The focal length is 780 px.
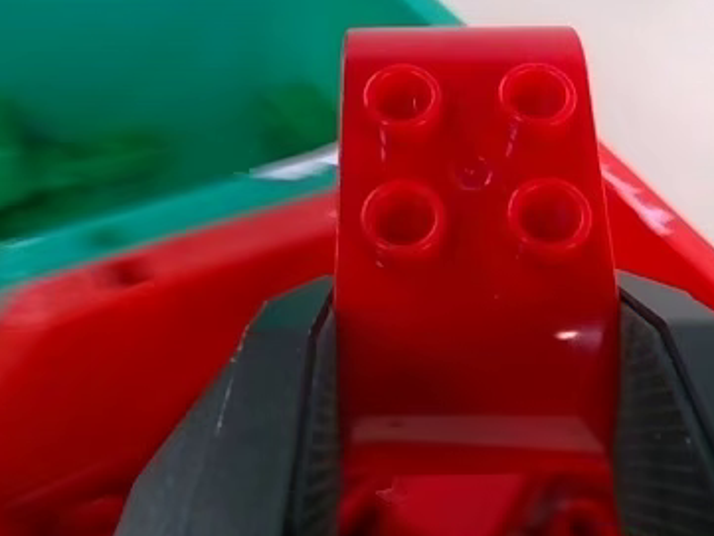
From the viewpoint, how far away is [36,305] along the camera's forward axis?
141 mm

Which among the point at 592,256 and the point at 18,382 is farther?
the point at 18,382

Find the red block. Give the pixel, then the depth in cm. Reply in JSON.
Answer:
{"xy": [469, 228], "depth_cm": 8.5}

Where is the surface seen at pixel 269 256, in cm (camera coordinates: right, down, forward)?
(-1.7, -0.3, 15.5)

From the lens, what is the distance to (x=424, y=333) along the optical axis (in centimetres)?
8.3

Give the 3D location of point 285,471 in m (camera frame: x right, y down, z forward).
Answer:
(-0.005, 0.016, 0.062)

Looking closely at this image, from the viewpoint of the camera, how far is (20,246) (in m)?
0.15

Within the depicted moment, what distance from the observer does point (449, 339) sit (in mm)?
83

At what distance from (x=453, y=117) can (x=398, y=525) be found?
0.09m

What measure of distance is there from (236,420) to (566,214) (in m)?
0.04

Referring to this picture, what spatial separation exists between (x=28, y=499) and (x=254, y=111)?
0.16 metres

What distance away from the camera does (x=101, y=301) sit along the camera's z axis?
0.14 m

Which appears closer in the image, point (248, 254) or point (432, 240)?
point (432, 240)

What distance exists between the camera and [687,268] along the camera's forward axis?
0.541 ft

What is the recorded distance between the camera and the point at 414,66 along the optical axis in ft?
0.31

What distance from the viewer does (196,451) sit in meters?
0.07

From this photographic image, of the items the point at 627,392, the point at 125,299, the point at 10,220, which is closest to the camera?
the point at 627,392

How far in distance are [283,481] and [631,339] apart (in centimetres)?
3.8
